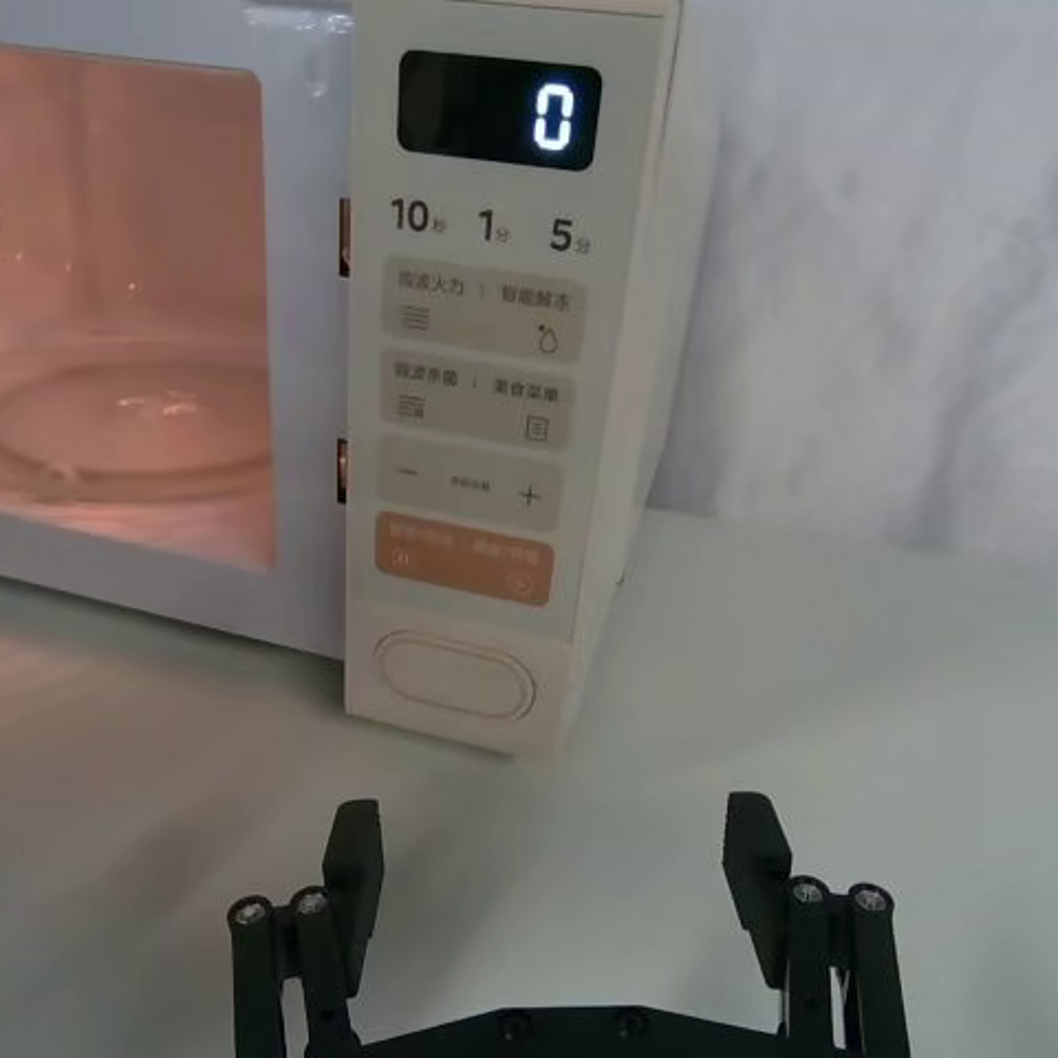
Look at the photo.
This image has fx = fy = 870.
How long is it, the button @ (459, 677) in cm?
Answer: 5.6 centimeters.
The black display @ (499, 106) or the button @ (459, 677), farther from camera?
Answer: The button.
